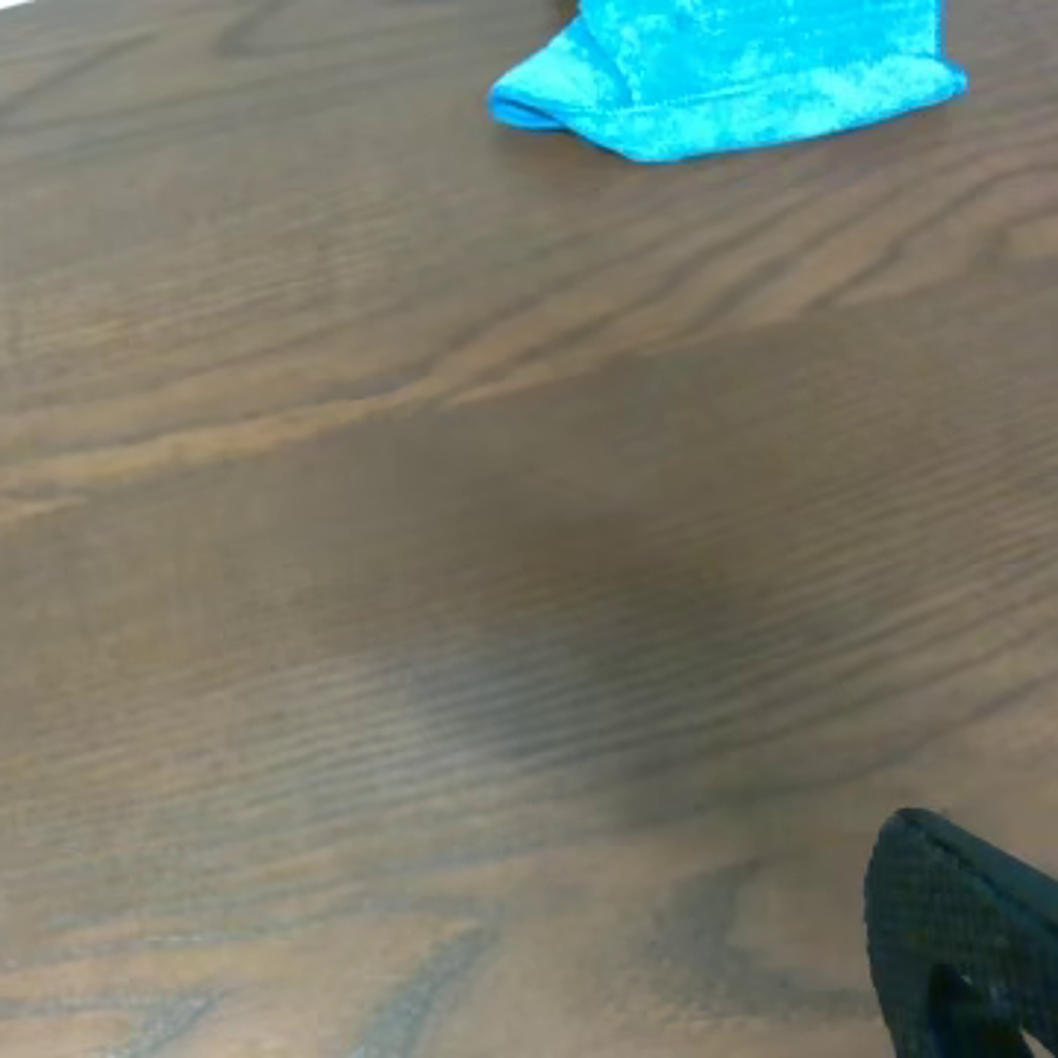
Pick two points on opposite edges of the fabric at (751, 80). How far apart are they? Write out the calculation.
Actual size ~ 19.1 cm
Endpoints: (501, 80), (965, 80)
Apparent size = 965 - 501 = 464 px
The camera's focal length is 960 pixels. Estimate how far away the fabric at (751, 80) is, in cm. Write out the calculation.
Depth = focal length * actual size / apparent size = 960 * 19.1 / 464 = 39.5 cm
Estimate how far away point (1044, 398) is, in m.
0.33
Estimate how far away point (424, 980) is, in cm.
26.7
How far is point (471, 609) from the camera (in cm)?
32.0
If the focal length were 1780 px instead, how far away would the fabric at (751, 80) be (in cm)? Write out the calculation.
Depth = focal length * actual size / apparent size = 1780 * 19.1 / 464 = 73.3 cm
